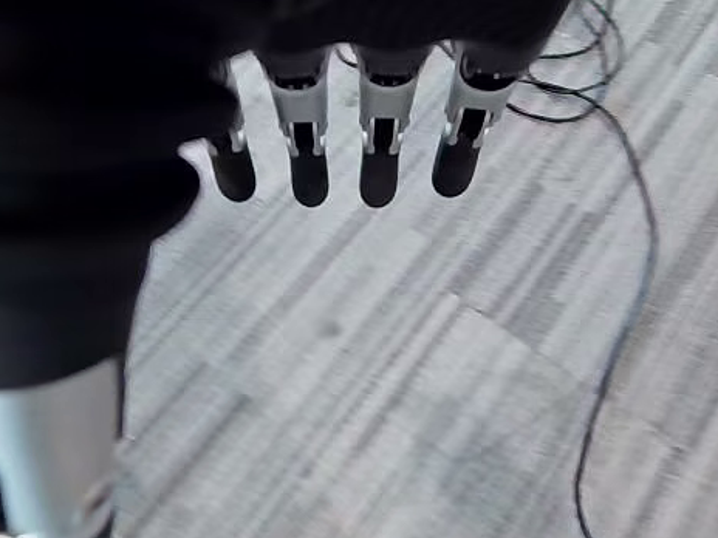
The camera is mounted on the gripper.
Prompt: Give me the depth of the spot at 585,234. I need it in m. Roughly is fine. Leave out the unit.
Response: 0.61

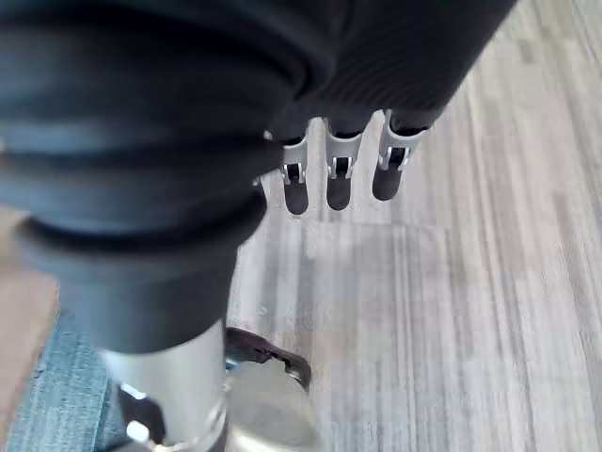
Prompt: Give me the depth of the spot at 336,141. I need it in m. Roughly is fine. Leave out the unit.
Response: 0.13

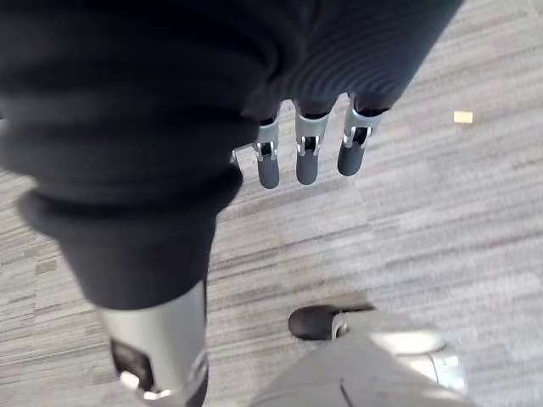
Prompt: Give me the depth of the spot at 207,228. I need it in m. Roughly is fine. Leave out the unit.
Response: 0.07

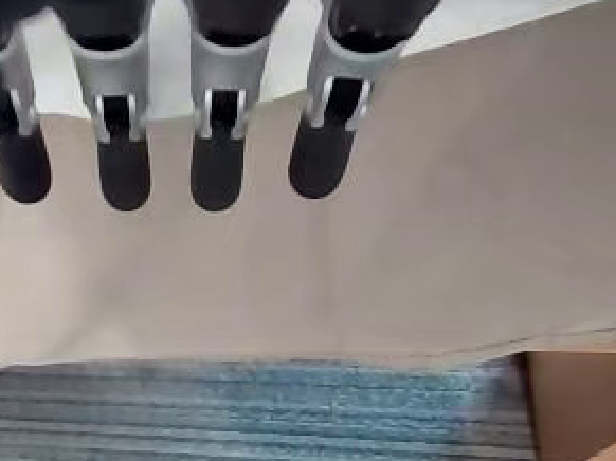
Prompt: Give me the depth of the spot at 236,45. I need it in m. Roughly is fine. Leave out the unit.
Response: 0.14

